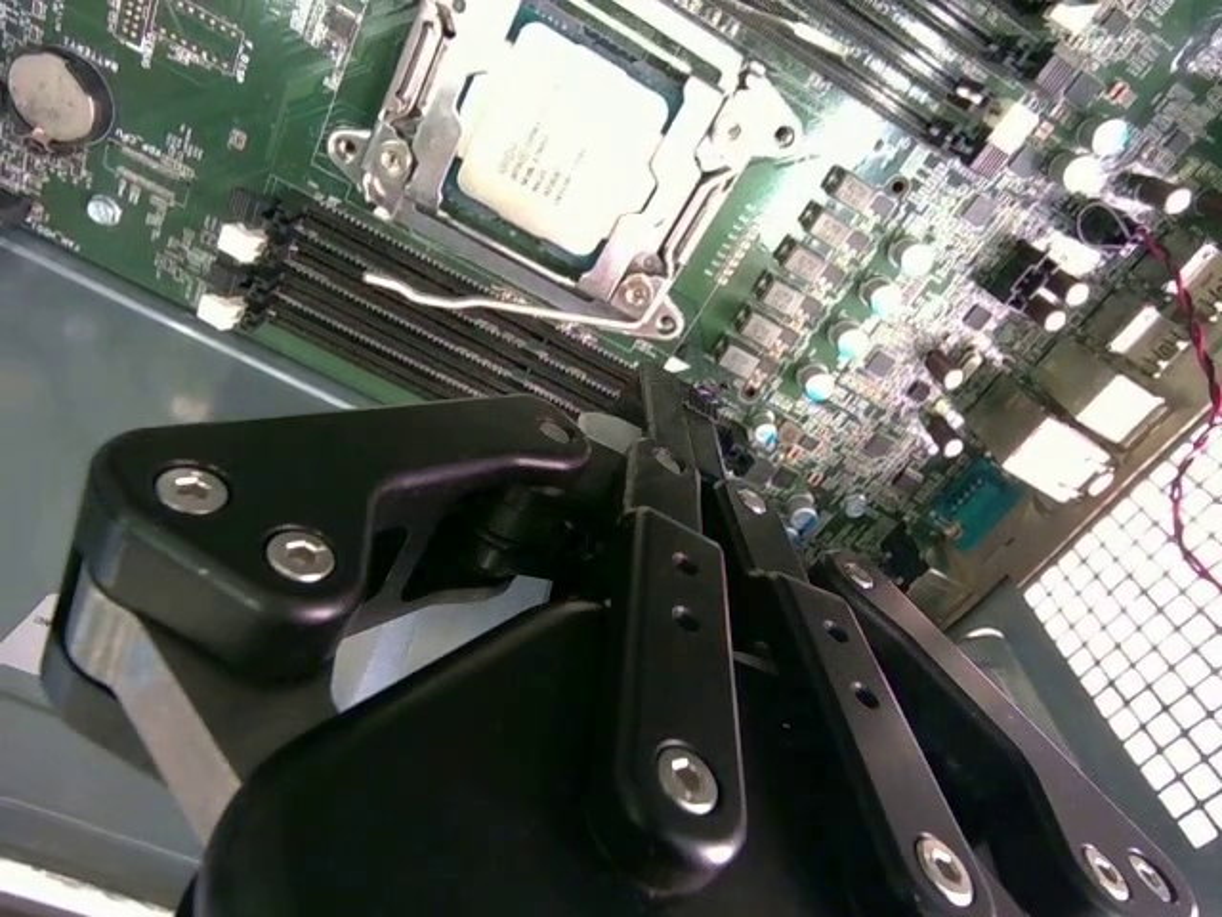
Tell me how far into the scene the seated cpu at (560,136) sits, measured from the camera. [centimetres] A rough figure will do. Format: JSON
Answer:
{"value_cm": 18}
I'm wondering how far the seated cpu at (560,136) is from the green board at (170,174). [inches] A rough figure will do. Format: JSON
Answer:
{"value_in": 4}
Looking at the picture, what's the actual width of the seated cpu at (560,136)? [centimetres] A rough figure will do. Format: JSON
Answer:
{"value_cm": 5}
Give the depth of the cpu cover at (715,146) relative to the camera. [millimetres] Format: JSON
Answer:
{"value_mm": 182}
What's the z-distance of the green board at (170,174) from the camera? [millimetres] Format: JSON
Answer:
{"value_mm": 195}
